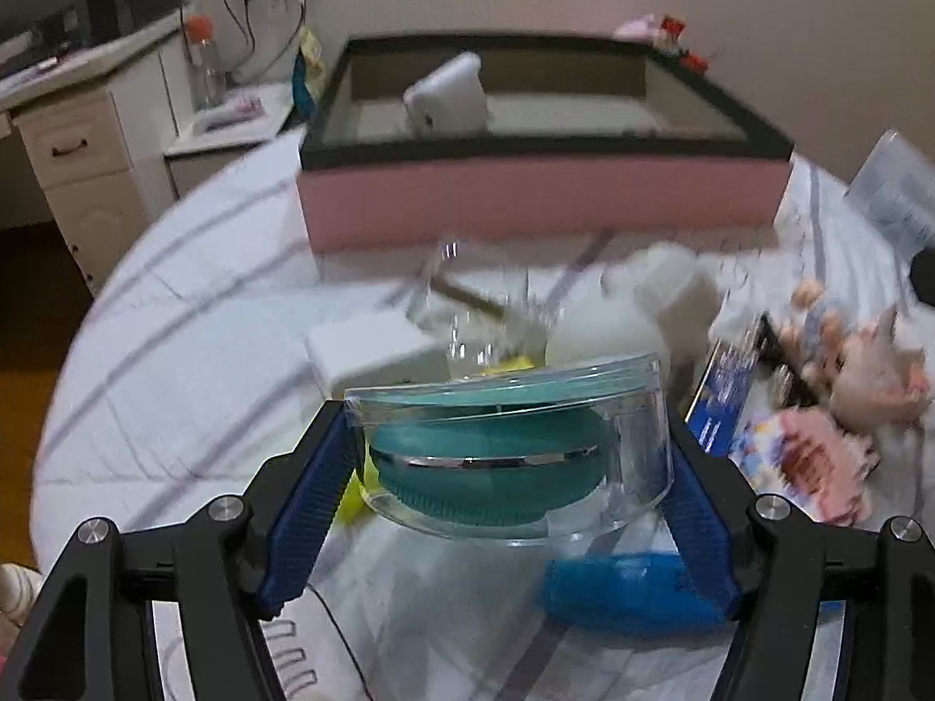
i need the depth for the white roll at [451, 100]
0.31m
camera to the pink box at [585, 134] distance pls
0.23m
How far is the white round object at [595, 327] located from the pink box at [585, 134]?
0.11m
